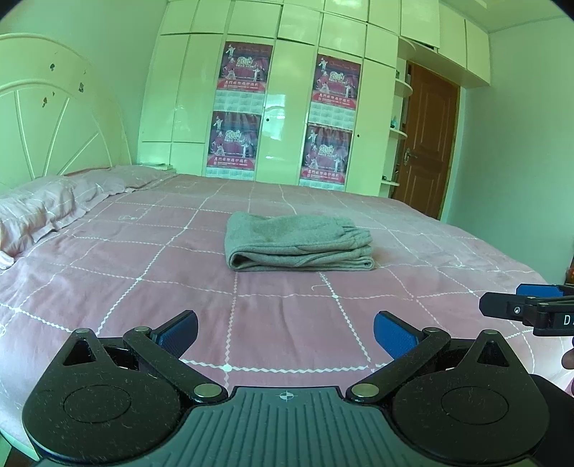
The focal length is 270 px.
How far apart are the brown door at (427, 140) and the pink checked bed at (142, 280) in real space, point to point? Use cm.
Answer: 311.8 cm
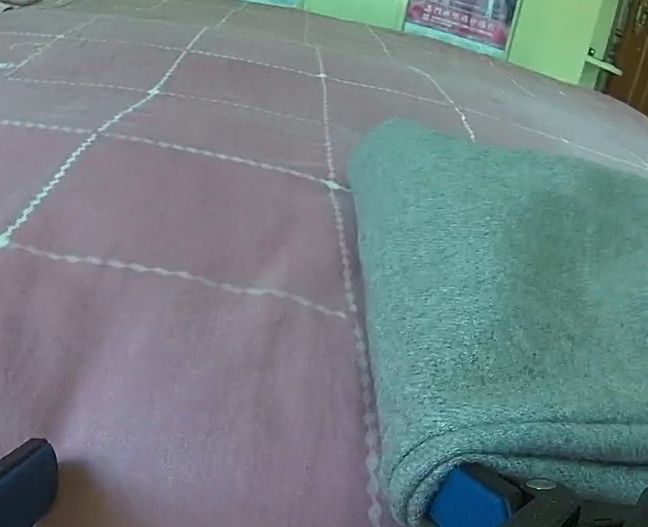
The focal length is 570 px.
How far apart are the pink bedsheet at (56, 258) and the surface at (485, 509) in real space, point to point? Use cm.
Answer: 18.1 cm
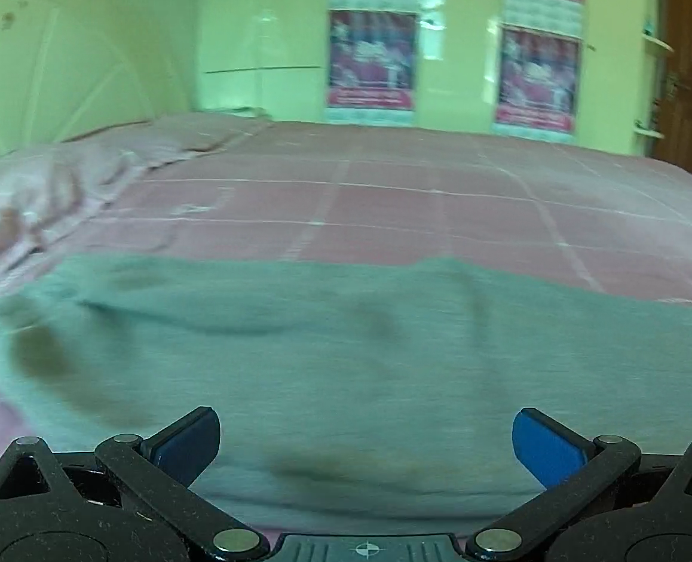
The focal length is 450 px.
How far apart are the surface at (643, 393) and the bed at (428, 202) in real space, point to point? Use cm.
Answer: 42.6 cm
